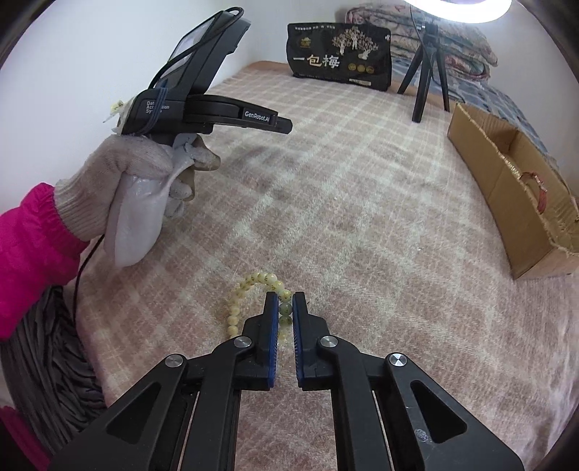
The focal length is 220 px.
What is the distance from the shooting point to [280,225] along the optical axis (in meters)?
0.193

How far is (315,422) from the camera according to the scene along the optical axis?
4.24 inches

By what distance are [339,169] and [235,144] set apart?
0.145 meters

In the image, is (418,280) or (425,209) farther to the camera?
(425,209)

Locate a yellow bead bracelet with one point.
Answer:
(249, 287)

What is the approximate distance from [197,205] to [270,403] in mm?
197

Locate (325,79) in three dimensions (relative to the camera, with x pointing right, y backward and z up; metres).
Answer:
(0.089, -0.397, 0.361)

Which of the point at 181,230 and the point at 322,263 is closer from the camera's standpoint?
the point at 322,263

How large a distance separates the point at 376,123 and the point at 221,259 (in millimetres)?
284

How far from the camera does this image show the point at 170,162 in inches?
5.54

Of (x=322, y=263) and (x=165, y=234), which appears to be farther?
(x=165, y=234)

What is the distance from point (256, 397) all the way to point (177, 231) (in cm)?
16.8

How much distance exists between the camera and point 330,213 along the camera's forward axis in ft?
0.633

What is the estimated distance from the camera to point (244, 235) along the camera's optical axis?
19.3 centimetres

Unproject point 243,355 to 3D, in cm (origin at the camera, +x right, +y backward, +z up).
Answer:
(-1.4, -6.9, -4.0)

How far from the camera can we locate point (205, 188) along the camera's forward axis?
23.3 cm

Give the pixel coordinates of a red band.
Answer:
(541, 206)

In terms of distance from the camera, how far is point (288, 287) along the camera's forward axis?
0.535ft

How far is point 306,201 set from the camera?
20.4cm
